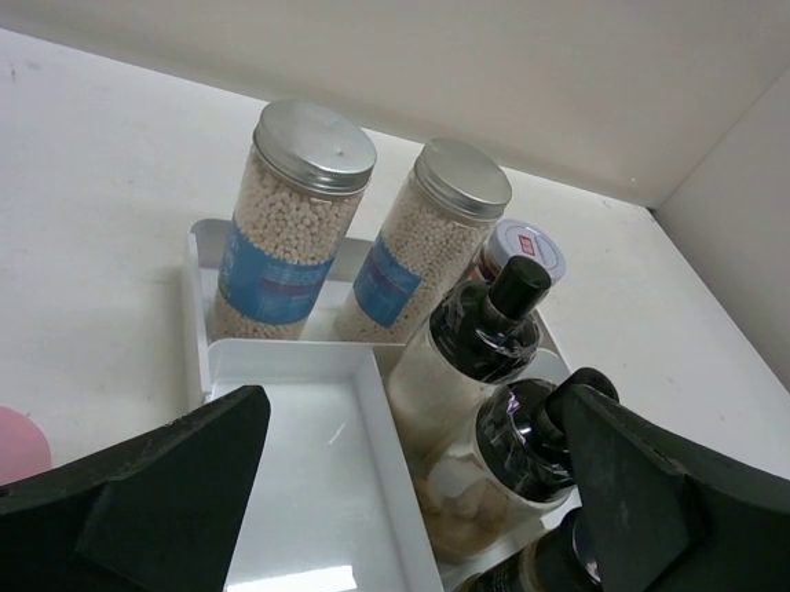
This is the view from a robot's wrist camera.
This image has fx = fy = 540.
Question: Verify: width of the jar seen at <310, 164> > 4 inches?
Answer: no

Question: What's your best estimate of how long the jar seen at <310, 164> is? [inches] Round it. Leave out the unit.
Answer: 5

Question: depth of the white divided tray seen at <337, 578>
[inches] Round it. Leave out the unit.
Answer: 11

